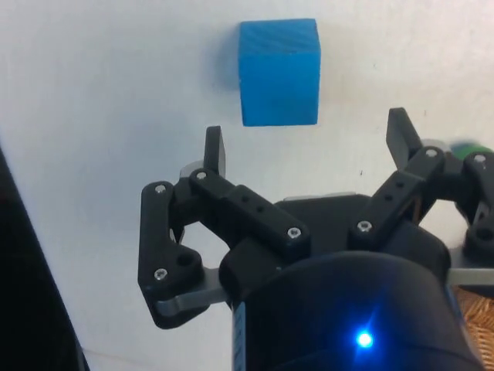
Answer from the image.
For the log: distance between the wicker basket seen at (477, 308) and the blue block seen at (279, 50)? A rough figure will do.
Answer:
366 mm
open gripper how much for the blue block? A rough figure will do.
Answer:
48 mm
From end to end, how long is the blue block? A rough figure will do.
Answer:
68 mm
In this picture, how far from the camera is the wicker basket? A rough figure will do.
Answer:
488 mm
